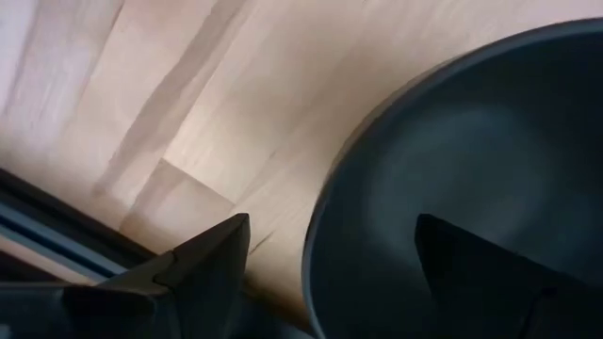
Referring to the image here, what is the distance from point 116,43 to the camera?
0.15m

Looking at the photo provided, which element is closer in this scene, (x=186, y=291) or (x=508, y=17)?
(x=186, y=291)

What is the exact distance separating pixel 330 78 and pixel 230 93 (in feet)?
0.17

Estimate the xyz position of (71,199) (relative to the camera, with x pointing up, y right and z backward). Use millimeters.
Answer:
(-16, -138, -178)

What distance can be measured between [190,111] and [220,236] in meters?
0.10

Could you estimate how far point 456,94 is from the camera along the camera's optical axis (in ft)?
0.44

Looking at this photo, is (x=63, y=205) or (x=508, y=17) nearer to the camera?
(x=508, y=17)

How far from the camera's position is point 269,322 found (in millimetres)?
186

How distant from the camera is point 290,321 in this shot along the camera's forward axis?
193 millimetres

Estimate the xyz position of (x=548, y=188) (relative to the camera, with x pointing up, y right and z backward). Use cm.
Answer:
(-0.8, 12.4, -15.3)

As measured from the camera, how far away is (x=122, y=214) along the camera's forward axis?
182 millimetres

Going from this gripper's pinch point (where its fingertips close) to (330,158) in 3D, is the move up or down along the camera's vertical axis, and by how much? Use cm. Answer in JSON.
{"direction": "up", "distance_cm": 2.7}

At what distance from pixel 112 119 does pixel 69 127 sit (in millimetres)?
25

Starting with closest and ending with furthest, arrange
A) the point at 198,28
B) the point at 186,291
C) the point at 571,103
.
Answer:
the point at 186,291
the point at 571,103
the point at 198,28

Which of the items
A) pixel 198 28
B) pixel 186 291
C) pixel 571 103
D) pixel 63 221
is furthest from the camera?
pixel 63 221

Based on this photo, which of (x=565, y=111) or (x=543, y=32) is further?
(x=565, y=111)

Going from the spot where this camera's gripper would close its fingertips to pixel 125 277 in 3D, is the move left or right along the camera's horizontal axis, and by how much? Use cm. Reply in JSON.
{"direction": "left", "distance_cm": 4.7}

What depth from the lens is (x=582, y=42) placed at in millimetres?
93

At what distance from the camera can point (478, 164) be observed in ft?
0.51

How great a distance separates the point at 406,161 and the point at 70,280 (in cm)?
21.8

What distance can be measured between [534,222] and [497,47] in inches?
4.71

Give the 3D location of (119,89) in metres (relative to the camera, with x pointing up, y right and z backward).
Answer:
(0.042, -0.095, -0.155)

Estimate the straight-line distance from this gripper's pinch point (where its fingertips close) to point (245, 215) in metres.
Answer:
0.03

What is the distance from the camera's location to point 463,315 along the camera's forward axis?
0.08 metres

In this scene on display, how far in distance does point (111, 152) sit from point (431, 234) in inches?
6.56

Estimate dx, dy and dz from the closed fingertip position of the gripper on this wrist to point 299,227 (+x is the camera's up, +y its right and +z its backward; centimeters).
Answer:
(-1.5, -1.3, -7.8)

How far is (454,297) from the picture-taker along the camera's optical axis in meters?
0.08
